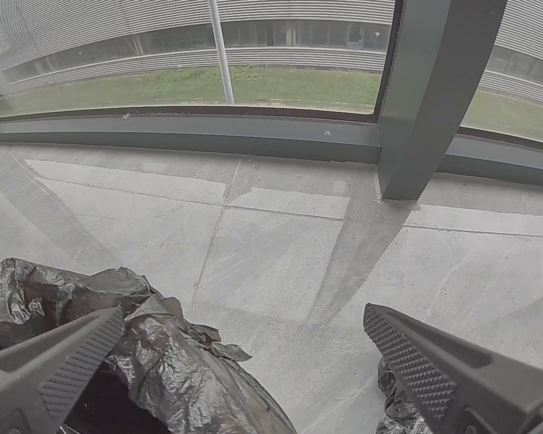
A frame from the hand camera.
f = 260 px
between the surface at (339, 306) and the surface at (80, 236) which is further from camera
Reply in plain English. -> Looking at the surface at (339, 306) and the surface at (80, 236), the one further back is the surface at (80, 236).
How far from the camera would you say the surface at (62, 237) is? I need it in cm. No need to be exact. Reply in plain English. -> From the lens, the surface at (62, 237) is about 40 cm away.
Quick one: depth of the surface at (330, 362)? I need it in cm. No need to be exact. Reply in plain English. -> The surface at (330, 362) sits 30 cm from the camera.
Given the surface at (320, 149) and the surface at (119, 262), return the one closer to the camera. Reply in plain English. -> Between the surface at (320, 149) and the surface at (119, 262), the one closer to the camera is the surface at (119, 262).
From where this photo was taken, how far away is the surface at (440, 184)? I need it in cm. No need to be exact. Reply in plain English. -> The distance from the camera to the surface at (440, 184) is 44 cm.
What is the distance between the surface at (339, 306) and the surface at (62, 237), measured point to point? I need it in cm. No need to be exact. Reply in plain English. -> distance from the surface at (339, 306) to the surface at (62, 237) is roughly 50 cm
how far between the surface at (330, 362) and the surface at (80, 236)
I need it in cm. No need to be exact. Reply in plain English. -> Going straight from the surface at (330, 362) to the surface at (80, 236) covers 45 cm.
